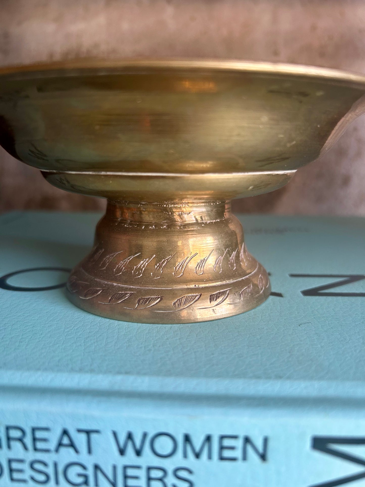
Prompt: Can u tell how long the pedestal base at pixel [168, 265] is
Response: Around 6.0 cm, longest side.

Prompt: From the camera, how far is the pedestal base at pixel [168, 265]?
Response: That's 19.1 cm.

